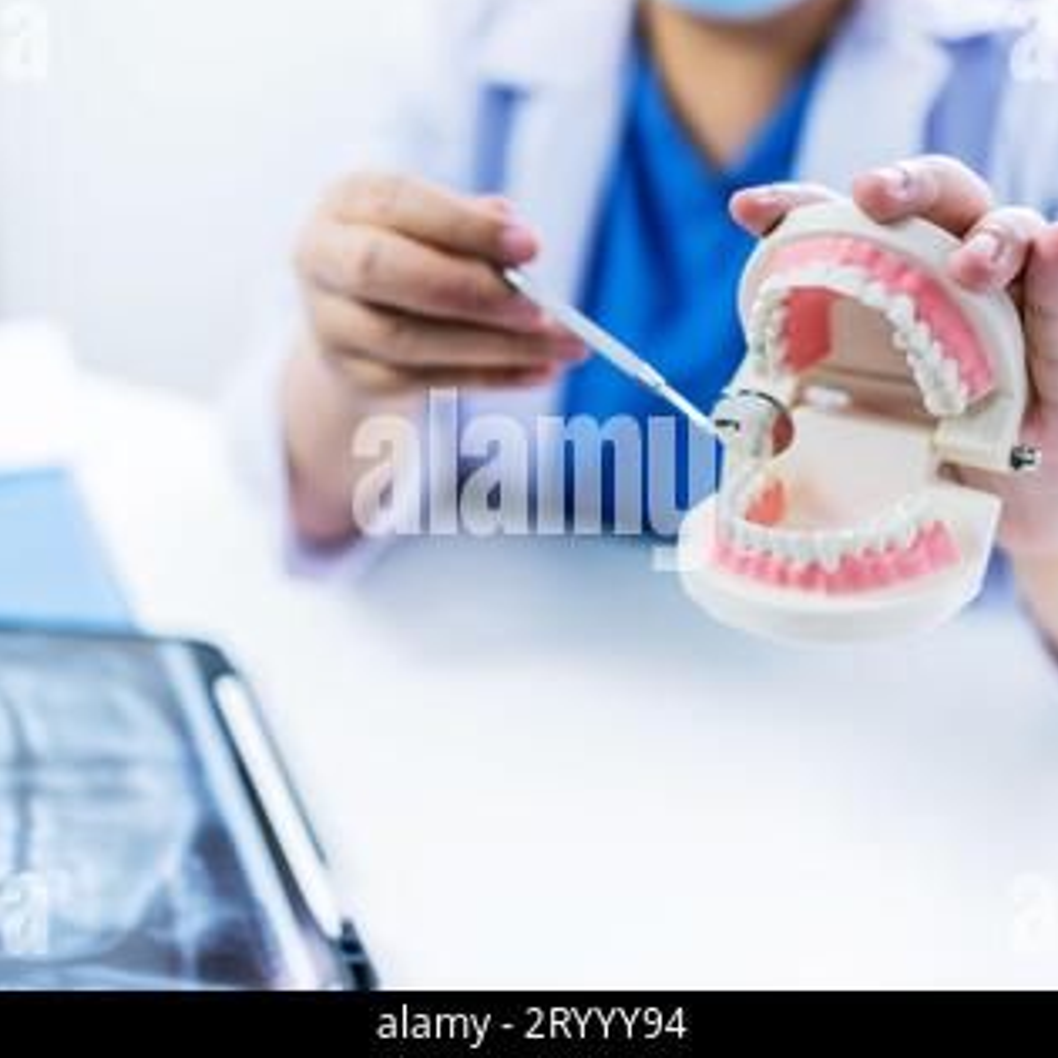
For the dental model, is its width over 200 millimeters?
Nope

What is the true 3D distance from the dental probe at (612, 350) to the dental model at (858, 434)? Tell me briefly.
83 millimeters or so.

